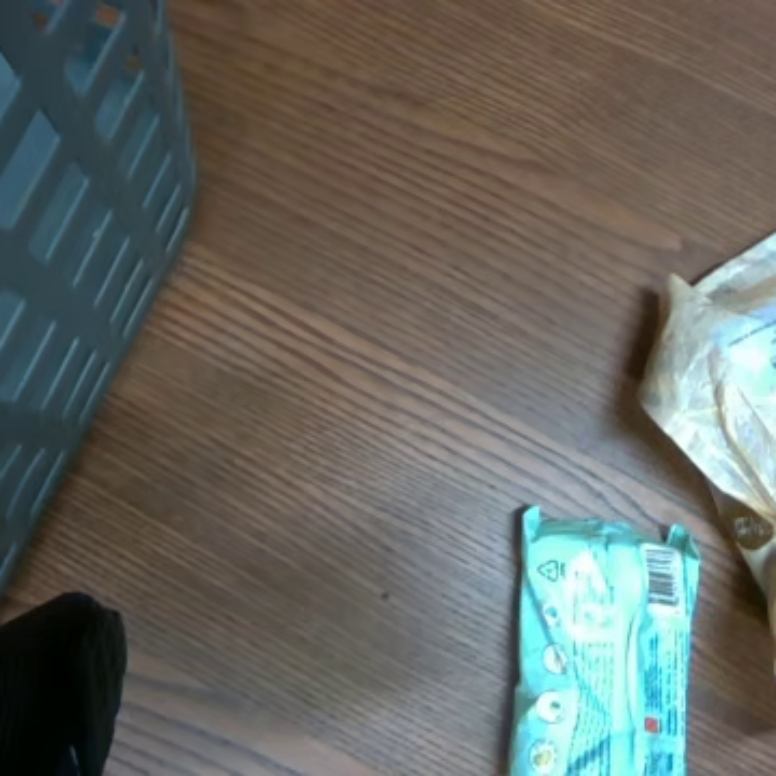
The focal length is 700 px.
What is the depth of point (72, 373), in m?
0.240
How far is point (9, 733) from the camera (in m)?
0.077
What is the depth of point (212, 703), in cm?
29.1
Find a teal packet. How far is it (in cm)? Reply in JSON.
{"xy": [606, 600], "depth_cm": 29.4}
